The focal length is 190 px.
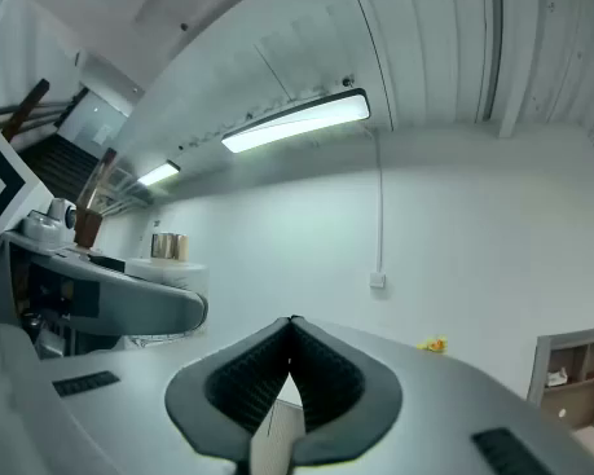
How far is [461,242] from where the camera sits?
1.057 m

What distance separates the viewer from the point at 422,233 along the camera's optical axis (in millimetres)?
1195

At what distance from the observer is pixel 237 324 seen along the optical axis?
5.395 feet

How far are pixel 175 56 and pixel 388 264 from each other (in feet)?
7.211

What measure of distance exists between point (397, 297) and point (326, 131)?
154.1 centimetres

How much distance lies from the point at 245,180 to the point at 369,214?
1528 millimetres

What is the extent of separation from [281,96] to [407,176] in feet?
3.965

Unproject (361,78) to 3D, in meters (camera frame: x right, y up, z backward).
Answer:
(0.485, 1.155, -1.130)

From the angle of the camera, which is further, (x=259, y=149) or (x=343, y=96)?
(x=259, y=149)

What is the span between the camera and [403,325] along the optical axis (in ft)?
3.551

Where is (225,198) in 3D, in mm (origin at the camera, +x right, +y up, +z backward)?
(-887, 474, -2319)

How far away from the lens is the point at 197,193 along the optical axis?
2720 millimetres

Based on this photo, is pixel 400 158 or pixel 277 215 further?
pixel 277 215

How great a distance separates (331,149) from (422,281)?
1.404 m

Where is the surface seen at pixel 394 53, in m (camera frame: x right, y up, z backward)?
(0.666, 1.211, -0.907)

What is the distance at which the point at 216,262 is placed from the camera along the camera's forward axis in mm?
2020

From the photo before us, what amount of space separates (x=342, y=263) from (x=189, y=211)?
235.3 centimetres

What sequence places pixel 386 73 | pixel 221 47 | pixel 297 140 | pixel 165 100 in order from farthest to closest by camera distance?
pixel 297 140
pixel 165 100
pixel 386 73
pixel 221 47

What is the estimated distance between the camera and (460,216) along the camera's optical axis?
1102 millimetres

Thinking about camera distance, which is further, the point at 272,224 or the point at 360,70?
the point at 272,224

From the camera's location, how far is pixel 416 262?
1.165m

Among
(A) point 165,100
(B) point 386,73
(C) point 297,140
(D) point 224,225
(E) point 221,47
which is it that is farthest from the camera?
(D) point 224,225

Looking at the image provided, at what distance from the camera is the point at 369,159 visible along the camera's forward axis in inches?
61.42
